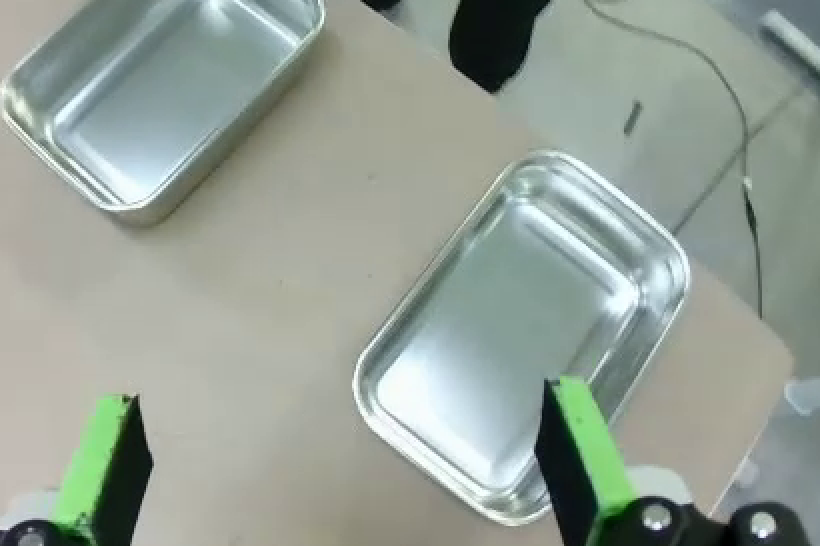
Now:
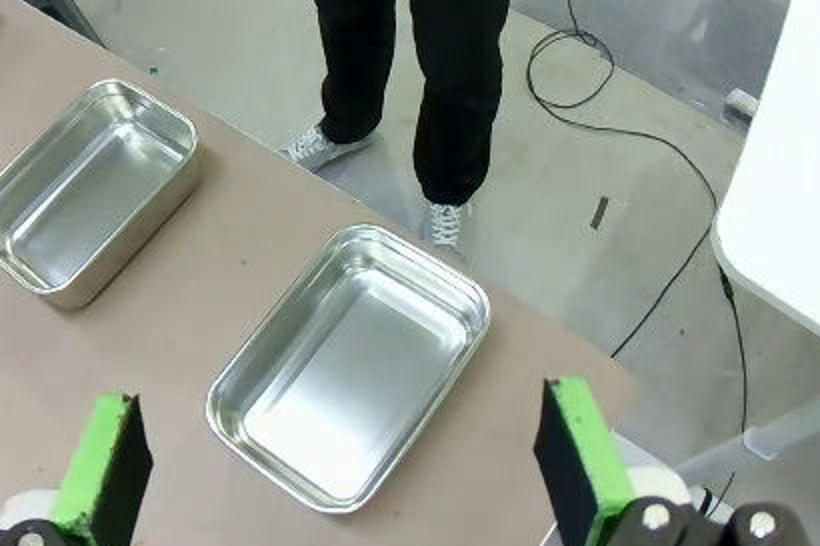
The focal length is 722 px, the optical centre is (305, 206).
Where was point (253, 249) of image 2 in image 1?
[382, 160]
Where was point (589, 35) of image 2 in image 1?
out of view
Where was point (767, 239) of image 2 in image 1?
out of view
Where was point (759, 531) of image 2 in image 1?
on the gripper
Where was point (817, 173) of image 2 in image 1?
out of view
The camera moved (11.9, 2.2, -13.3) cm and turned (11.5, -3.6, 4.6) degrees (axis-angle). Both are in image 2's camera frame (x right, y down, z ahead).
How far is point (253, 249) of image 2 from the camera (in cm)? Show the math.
In image 1: (382, 160)
Lens distortion: small
Corrected for the turn = (382, 160) rotated by (-11.5, 3.6, -4.6) degrees = (431, 298)
Parallax in x = 431 - 253 = 178 px
Pixels from centre = 431 - 305 = 126 px
Depth = (focal length × move right - pixels from centre × move ahead) / parallax = (722 × 11.9 - 126 × (-13.3)) / 178 = (8591.8 - (-1675.8)) / 178 = 10267.6 / 178 = 57.7 cm
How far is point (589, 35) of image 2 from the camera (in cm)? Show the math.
In image 1: out of view, so can't triangulate
Depth by eye ≈ 181.6 cm
